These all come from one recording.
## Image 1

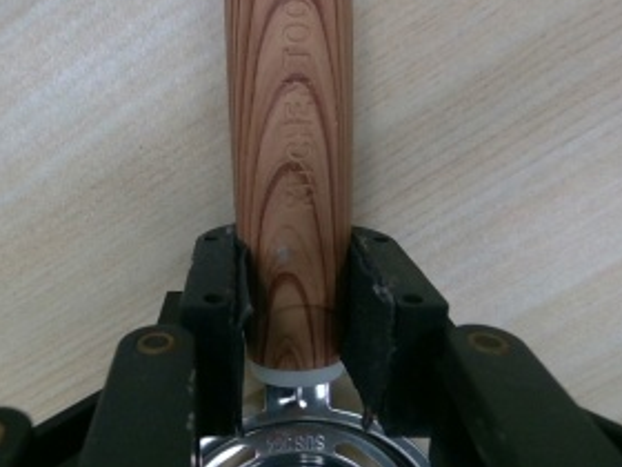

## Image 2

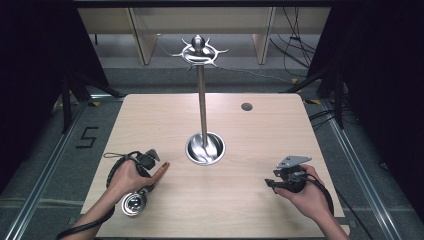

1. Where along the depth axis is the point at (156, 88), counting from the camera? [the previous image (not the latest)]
around 11.7 centimetres
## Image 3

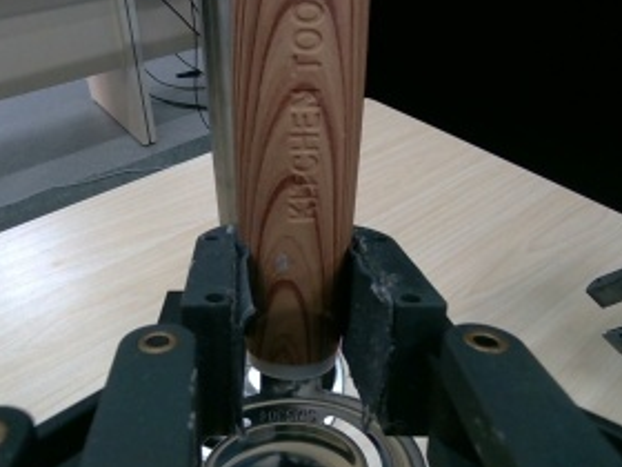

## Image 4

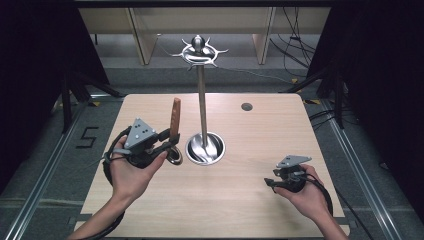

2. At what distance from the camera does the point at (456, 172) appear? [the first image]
around 13.0 centimetres
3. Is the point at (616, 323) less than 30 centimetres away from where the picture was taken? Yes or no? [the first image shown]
yes
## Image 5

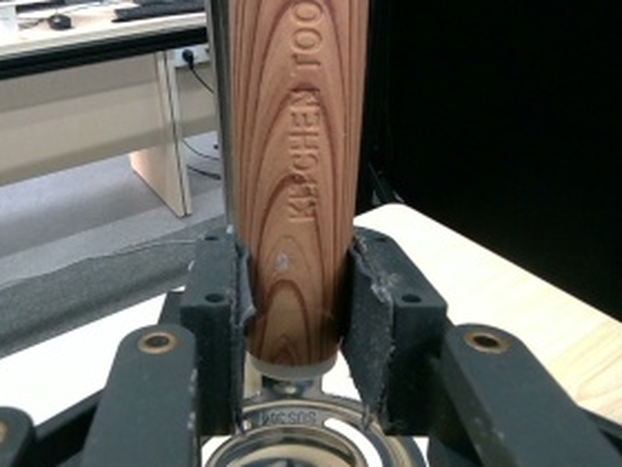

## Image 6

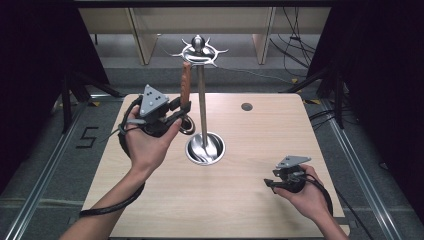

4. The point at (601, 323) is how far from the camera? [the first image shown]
around 15.0 centimetres
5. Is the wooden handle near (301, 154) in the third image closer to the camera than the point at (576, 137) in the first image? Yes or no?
yes
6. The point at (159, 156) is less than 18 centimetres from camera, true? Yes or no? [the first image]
yes
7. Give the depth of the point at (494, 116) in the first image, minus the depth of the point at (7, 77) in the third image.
-127.3 centimetres
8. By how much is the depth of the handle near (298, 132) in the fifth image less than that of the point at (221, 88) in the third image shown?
13.2 centimetres
